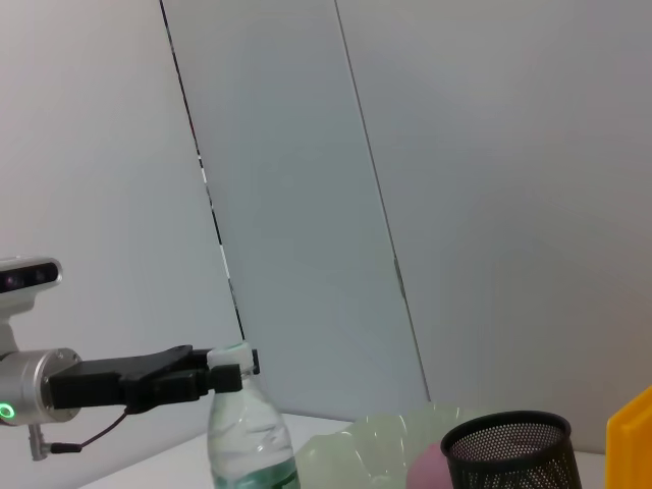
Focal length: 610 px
What is the direct line distance between the point at (x=182, y=252) and the point at (x=630, y=388)? (in centimeters) Number only.
67.7
What's the camera's distance to the point at (x=336, y=130)? (in centimeters) Number only.
75.9
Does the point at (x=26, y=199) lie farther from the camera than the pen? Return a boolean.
Not in view
How far away from the viewer does the bottle sit? (in centimeters) Number only.
43.1
